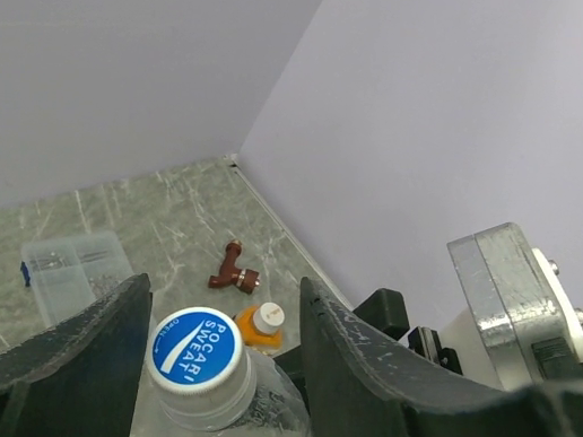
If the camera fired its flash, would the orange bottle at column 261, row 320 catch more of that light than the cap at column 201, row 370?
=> No.
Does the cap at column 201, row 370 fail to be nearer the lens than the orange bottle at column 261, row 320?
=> No.
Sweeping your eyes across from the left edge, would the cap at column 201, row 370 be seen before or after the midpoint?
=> Before.
